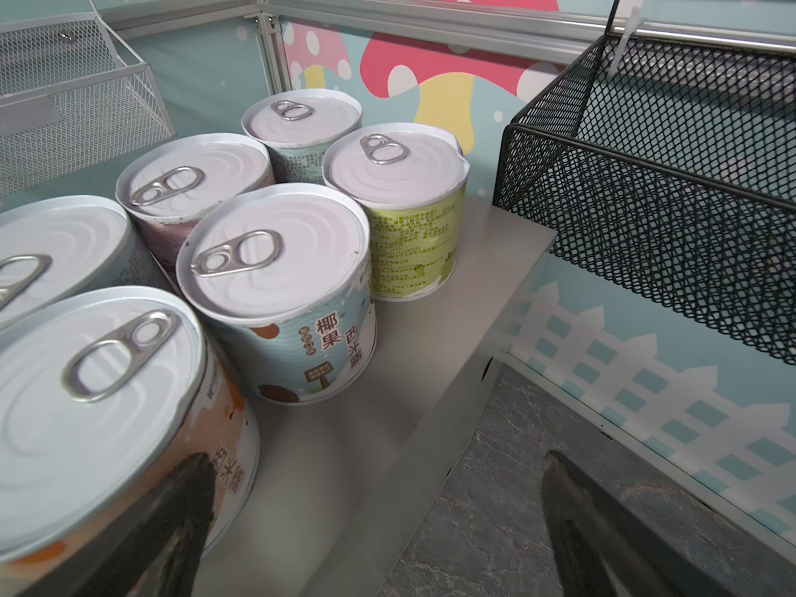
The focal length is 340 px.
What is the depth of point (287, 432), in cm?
14.5
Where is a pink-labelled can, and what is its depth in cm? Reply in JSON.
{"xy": [193, 172], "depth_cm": 17.2}
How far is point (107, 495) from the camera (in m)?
0.077
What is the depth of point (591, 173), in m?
0.192
